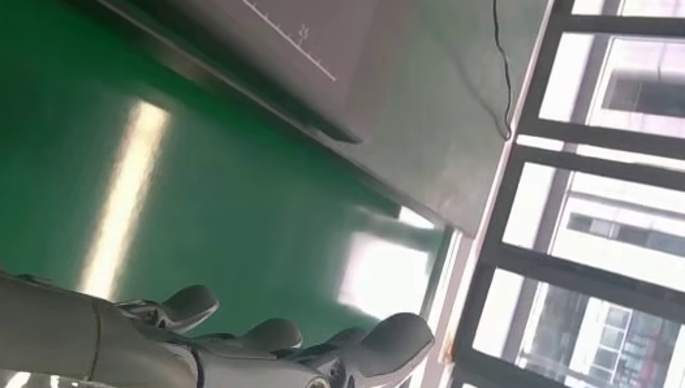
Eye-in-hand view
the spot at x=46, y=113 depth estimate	24 centimeters.
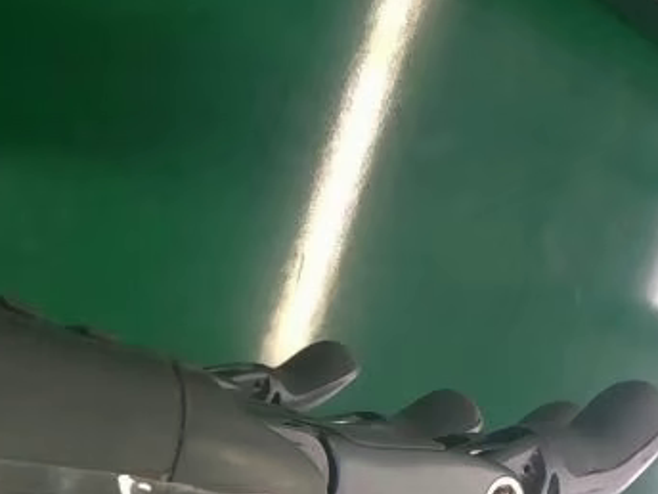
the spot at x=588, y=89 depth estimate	33 centimeters.
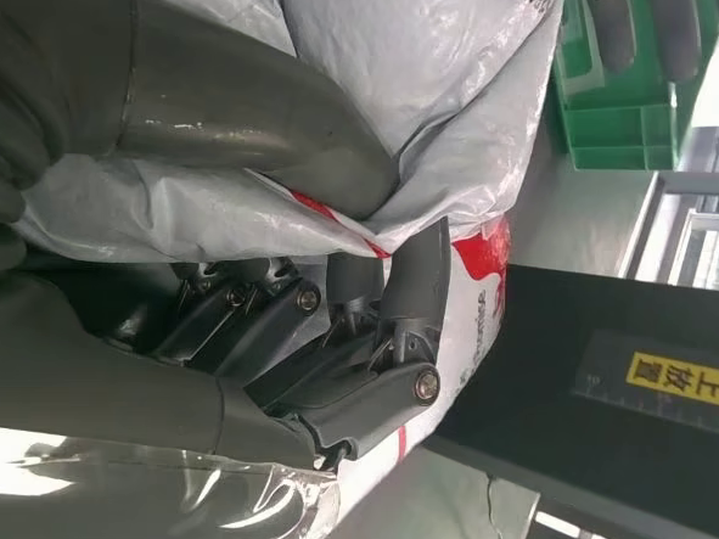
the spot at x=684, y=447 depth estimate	22 centimeters.
